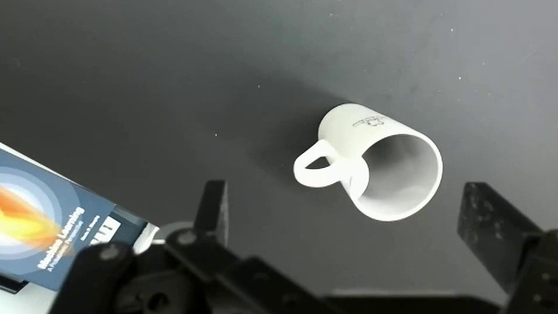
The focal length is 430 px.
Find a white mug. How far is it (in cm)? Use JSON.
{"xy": [395, 166], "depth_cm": 44.6}
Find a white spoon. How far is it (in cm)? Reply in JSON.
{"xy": [361, 176], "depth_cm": 36.9}
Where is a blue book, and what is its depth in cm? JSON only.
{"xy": [2, 216], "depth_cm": 69.9}
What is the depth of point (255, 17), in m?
0.43
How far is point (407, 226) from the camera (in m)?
0.55
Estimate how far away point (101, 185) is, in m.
0.47
